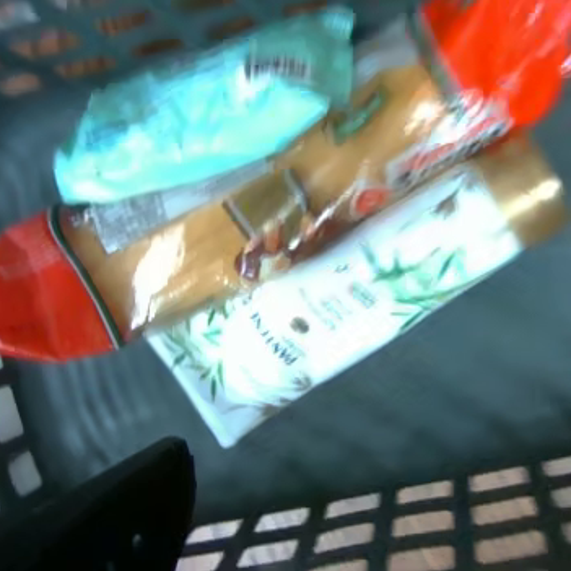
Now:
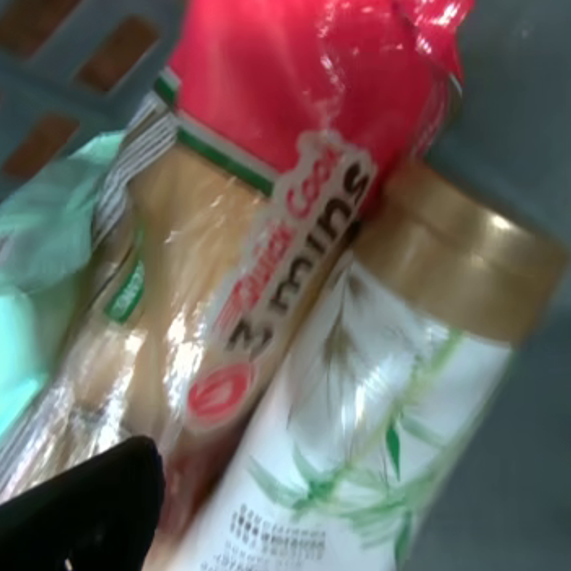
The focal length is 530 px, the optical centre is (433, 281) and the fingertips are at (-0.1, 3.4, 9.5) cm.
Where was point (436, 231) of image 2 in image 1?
[521, 178]
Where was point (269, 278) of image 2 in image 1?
[433, 159]
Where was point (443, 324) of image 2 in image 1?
[504, 220]
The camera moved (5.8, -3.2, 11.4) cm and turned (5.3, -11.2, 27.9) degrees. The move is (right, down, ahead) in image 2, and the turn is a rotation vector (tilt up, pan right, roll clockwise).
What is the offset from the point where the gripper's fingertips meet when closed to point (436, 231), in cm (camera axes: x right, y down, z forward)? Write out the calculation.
Same point in image 1: (521, 178)
Lens distortion: small
Corrected for the turn = (521, 178) rotated by (-5.3, 11.2, -27.9) degrees = (576, 168)
Disparity in x = 576 - 436 = 140 px
Pixels from centre = 576 - 433 = 143 px
Depth = (focal length · move right - pixels from centre · move ahead) / disparity = (530 · 5.8 - 143 · 11.4) / 140 = (3074 - 1630.2) / 140 = 1443.8 / 140 = 10.3 cm
Right of the camera = (x - centre x) · depth / focal length = (436 - 433) · 10.3 / 530 = 0.1 cm
Down from the camera = (y - centre y) · depth / focal length = (231 - 281) · 10.3 / 530 = -1.0 cm
Offset = (right, down, depth) - fingertips = (0.1, -1.0, 10.3) - (-0.1, 3.4, 9.5) = (0.2, -4.4, 0.8) cm
Between the fingers? no
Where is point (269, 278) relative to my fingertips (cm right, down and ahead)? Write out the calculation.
Same point in image 1: (433, 159)
Lens distortion: small
Corrected for the turn = (433, 159) rotated by (-5.3, 11.2, -27.9) degrees = (487, 196)
Disparity in x = 487 - 269 = 218 px
Pixels from centre = 487 - 433 = 54 px
Depth = (focal length · move right - pixels from centre · move ahead) / disparity = (530 · 5.8 - 54 · 11.4) / 218 = (3074 - 615.6) / 218 = 2458.4 / 218 = 11.3 cm
Right of the camera = (x - centre x) · depth / focal length = (269 - 433) · 11.3 / 530 = -3.5 cm
Down from the camera = (y - centre y) · depth / focal length = (278 - 281) · 11.3 / 530 = -0.1 cm
Offset = (right, down, depth) - fingertips = (-3.5, -0.1, 11.3) - (-0.1, 3.4, 9.5) = (-3.4, -3.5, 1.8) cm
Between the fingers? no
